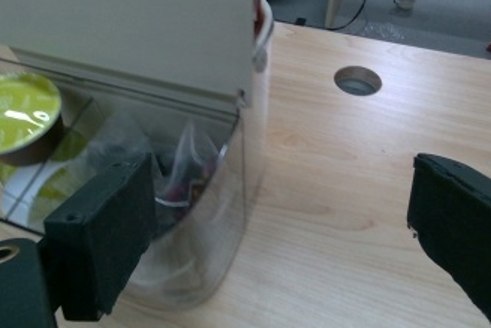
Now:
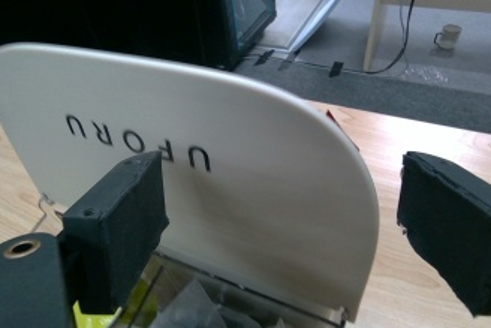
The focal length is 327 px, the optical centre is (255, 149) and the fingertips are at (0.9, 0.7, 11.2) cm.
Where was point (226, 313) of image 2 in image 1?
[155, 145]
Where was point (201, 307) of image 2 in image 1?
[128, 139]
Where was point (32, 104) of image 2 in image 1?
out of view
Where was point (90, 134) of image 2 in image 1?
out of view
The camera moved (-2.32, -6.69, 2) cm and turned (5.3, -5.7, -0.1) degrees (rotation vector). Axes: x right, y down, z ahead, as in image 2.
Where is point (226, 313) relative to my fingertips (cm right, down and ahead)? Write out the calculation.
In image 1: (155, 145)
Lens distortion: small
Without the rotation = (155, 145) rotated by (-5.3, 5.7, 0.1) degrees = (189, 175)
Shift in y = 175 - 313 = -138 px
Pixels from centre = 175 - 149 = 26 px
Depth = (focal length * move down - pixels from centre * move ahead) / shift = (327 * (-6.69) - 26 * 2) / (-138) = (-2187.63 - 52) / (-138) = -2239.63 / (-138) = 16.2 cm
Right of the camera = (x - centre x) * depth / focal length = (226 - 255) * 16.2 / 327 = -1.4 cm
Down from the camera = (y - centre y) * depth / focal length = (313 - 149) * 16.2 / 327 = 8.1 cm
Offset = (right, down, depth) - fingertips = (-1.4, 8.1, 16.2) - (0.9, 0.7, 11.2) = (-2.3, 7.4, 5.0) cm
Is that point where the fingertips would close? no
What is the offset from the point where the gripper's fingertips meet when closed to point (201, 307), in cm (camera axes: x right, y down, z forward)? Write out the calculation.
In image 1: (128, 139)
Lens distortion: small
Without the rotation = (128, 139) rotated by (-5.3, 5.7, 0.1) degrees = (164, 169)
Shift in y = 169 - 307 = -138 px
Pixels from centre = 169 - 149 = 20 px
Depth = (focal length * move down - pixels from centre * move ahead) / shift = (327 * (-6.69) - 20 * 2) / (-138) = (-2187.63 - 40) / (-138) = -2227.63 / (-138) = 16.1 cm
Right of the camera = (x - centre x) * depth / focal length = (201 - 255) * 16.1 / 327 = -2.7 cm
Down from the camera = (y - centre y) * depth / focal length = (307 - 149) * 16.1 / 327 = 7.8 cm
Offset = (right, down, depth) - fingertips = (-2.7, 7.8, 16.1) - (0.9, 0.7, 11.2) = (-3.6, 7.1, 4.9) cm
Is that point where the fingertips would close? no
